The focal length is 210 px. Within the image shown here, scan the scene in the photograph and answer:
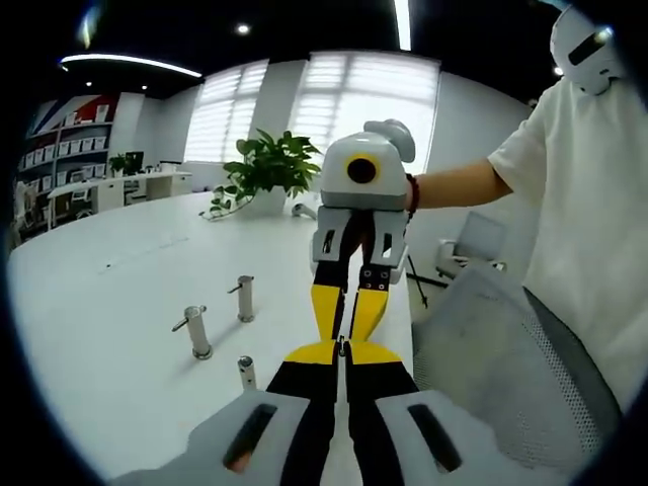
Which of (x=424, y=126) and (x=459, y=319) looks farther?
(x=424, y=126)

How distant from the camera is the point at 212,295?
0.987 ft

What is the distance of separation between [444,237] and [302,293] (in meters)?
2.266

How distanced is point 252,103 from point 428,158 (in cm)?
259.1

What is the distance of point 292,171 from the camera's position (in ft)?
2.582

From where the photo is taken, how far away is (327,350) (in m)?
0.098

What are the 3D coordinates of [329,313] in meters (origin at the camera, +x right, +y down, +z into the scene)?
(-0.006, 0.044, 0.137)

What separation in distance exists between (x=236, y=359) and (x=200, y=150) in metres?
3.984

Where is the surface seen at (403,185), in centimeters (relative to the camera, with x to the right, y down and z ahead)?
(5.5, -5.2, 17.1)

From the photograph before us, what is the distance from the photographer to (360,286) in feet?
0.482

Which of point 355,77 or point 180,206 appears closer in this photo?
point 180,206

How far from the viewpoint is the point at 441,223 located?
7.277 feet

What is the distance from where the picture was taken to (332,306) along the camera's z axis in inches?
5.51

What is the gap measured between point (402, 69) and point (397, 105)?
0.569 m

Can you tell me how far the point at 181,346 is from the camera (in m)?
0.189

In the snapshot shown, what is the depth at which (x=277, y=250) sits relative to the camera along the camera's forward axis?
1.754 feet

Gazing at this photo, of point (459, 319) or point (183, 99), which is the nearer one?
point (459, 319)

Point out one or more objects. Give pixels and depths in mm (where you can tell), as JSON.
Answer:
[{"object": "bare pin", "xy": [245, 370], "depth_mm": 141}, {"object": "grey chair", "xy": [506, 345]}]
